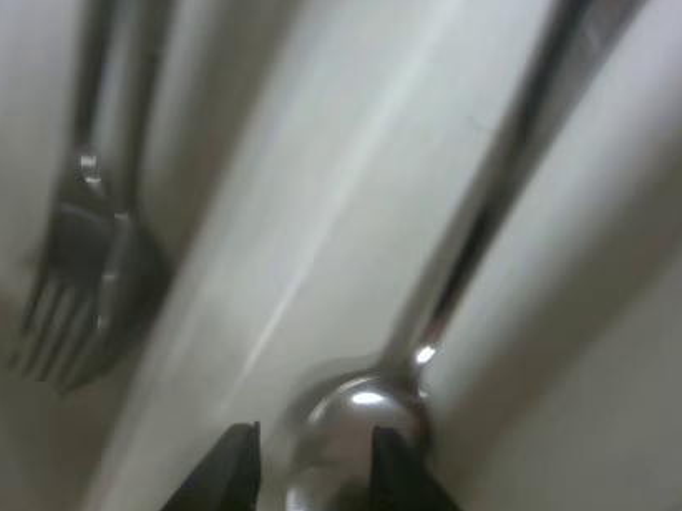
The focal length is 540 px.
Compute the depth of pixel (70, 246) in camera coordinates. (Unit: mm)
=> Its depth is about 159 millimetres.
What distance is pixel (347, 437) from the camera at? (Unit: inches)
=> 6.4 inches or so.
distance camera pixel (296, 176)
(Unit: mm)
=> It's about 139 millimetres away.
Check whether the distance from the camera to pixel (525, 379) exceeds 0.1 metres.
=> Yes.
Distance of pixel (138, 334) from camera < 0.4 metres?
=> Yes.
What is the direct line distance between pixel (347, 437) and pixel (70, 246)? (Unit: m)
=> That's roughly 0.102 metres.
